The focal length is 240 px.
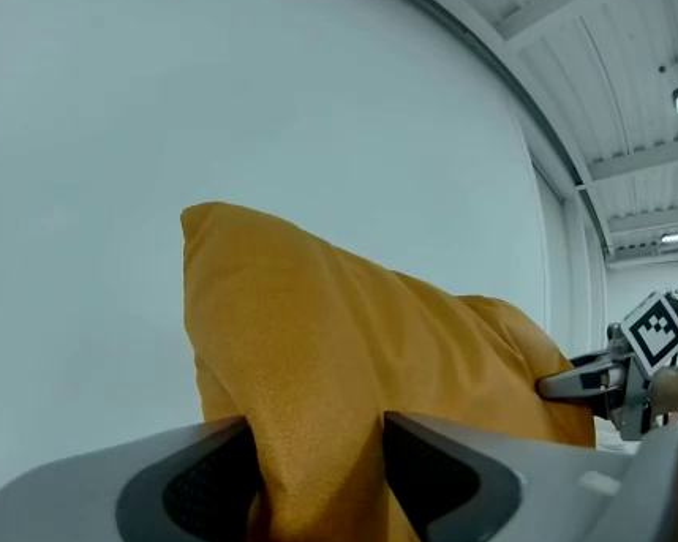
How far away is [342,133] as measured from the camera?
0.455 m

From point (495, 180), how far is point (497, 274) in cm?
34.0

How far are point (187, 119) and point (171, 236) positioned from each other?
207 millimetres

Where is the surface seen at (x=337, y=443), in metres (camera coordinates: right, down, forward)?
(0.000, 0.060, 0.070)

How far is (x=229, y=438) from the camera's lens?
2.29 inches

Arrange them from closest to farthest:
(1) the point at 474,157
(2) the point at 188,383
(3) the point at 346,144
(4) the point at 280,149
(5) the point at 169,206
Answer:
(2) the point at 188,383
(5) the point at 169,206
(4) the point at 280,149
(3) the point at 346,144
(1) the point at 474,157

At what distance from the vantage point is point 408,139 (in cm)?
54.4

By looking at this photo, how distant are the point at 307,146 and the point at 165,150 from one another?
235 millimetres

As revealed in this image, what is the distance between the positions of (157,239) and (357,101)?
496mm

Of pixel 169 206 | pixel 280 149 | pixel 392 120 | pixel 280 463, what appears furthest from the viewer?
pixel 392 120

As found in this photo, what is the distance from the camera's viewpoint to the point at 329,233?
0.397 m

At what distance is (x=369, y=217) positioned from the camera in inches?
17.38

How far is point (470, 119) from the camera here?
0.740m

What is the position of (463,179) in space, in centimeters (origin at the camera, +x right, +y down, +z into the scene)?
(34.8, -26.4, 62.3)

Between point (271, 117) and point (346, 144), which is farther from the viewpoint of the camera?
point (346, 144)

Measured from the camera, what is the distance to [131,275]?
0.829 feet

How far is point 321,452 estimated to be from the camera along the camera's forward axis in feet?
0.218

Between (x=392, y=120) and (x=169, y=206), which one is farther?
(x=392, y=120)

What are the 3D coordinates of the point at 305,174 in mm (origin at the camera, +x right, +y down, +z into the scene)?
(-56, -167, 400)

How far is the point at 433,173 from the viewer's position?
1.841ft

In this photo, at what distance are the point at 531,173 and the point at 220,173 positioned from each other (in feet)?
4.318

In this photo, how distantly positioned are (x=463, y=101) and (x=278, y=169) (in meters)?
0.823

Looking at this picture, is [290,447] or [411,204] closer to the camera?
[290,447]
